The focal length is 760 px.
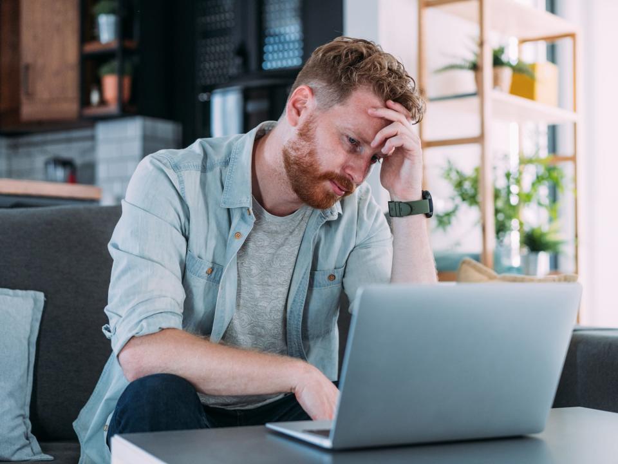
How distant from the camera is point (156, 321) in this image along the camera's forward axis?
129 cm

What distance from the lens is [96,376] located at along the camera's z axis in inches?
69.4

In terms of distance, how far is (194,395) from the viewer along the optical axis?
3.85 feet

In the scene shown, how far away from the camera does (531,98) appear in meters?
3.92

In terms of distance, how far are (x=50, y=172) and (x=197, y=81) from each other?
4.08 ft

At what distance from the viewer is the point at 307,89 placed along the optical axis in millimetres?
1575

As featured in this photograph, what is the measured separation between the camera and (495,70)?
360 cm

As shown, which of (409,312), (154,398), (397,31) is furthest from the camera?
(397,31)

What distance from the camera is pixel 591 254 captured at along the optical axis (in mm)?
5066

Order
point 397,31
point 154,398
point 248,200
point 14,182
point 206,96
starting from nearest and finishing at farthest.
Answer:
point 154,398 < point 248,200 < point 397,31 < point 14,182 < point 206,96

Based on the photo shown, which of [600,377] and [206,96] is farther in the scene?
[206,96]

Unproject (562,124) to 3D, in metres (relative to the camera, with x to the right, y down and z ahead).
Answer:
(1.78, -0.76, 5.32)

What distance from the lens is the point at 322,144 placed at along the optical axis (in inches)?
61.0

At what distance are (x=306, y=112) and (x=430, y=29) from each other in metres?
2.43

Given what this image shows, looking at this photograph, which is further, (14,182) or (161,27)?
(161,27)

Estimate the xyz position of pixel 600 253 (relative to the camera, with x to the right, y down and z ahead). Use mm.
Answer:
(1936, 143, 5039)

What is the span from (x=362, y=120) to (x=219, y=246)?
38 centimetres

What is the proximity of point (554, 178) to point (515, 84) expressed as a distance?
0.54 metres

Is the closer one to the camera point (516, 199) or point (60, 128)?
point (516, 199)

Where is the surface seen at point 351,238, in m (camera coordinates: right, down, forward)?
(0.09, 0.02, 1.70)

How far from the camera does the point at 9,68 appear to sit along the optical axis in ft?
18.2

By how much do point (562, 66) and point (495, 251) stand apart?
254 cm

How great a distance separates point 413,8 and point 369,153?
7.51ft
